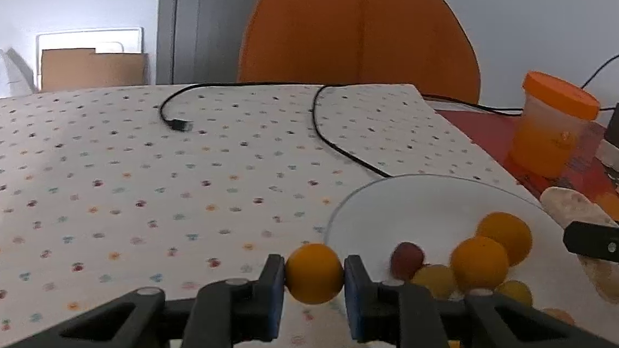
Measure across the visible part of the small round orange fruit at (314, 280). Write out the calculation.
True span: about 2.3 cm
Edge pixels: (314, 243), (314, 304)
Apparent span = 304 - 243 = 61 px
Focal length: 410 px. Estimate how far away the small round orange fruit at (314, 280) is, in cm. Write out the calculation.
Depth = focal length * true span / apparent span = 410 * 2.3 / 61 = 15.5 cm
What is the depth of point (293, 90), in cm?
52.2
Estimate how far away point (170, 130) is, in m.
0.387
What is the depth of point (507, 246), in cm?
25.6
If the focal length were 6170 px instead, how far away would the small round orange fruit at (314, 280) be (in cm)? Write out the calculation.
Depth = focal length * true span / apparent span = 6170 * 2.3 / 61 = 232.6 cm
